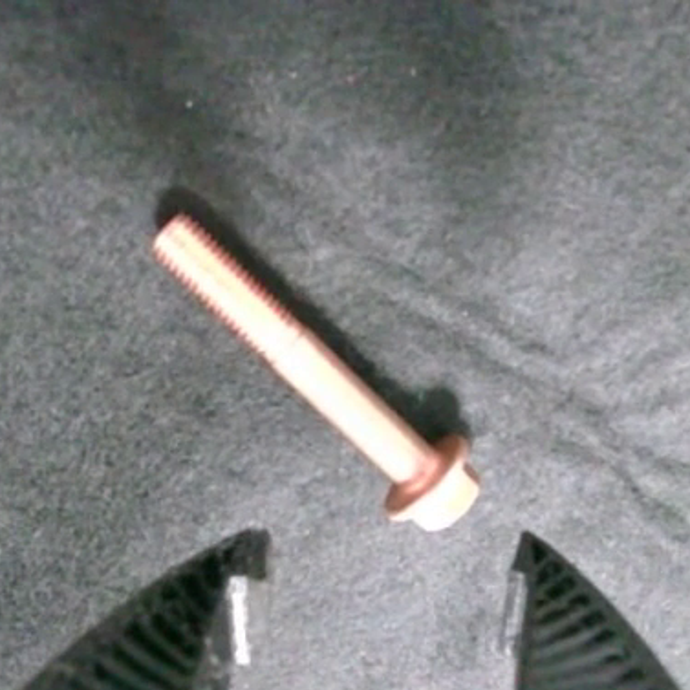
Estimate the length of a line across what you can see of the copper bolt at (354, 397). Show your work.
Physical size ≈ 7.8 cm
Endpoints: (192, 218), (461, 515)
Size in pixels = sqrt((461 - 192)^2 + (515 - 218)^2) = 401 px
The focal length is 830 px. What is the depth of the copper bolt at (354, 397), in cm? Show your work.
Depth = focal length * physical size / size in pixels = 830 * 7.8 / 401 = 16.1 cm
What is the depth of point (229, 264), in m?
0.153
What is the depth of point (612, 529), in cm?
18.2
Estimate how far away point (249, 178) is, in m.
0.147
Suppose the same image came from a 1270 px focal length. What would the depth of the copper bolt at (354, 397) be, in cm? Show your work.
Depth = focal length * physical size / size in pixels = 1270 * 7.8 / 401 = 24.7 cm
